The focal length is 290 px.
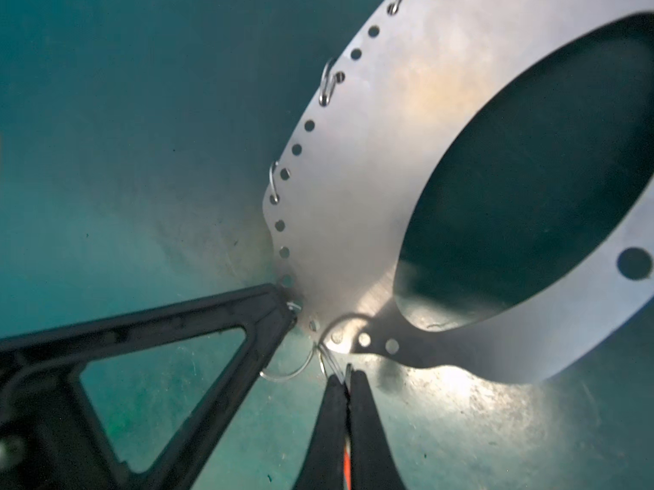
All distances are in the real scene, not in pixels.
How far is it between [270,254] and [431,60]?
11.3 cm

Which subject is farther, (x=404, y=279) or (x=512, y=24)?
(x=404, y=279)

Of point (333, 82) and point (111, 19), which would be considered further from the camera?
point (111, 19)

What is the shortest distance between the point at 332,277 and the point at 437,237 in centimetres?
4.8

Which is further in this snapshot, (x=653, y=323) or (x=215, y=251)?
(x=215, y=251)

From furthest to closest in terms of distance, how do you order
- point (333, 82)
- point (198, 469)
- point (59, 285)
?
1. point (59, 285)
2. point (333, 82)
3. point (198, 469)

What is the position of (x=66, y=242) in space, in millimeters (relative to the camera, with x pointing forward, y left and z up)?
(247, 210, 3)

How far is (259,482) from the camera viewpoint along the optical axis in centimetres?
19.6

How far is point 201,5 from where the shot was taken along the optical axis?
15.1 cm

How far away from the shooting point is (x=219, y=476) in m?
0.21

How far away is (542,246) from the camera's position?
10.5 centimetres

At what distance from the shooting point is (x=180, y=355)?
8.20 inches

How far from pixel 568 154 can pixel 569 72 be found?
2.6 centimetres

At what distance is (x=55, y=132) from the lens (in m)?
0.23

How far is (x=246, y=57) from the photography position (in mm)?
145

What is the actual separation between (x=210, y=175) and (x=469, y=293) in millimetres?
148

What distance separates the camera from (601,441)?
10.9cm

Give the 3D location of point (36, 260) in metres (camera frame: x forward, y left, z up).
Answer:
(0.274, 0.257, -0.012)

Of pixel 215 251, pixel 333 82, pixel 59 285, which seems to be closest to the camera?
pixel 333 82

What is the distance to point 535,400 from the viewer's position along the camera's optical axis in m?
0.12

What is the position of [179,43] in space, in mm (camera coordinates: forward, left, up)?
(162, 84, 108)

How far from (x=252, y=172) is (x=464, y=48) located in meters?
0.11

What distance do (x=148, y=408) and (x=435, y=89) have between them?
275 millimetres
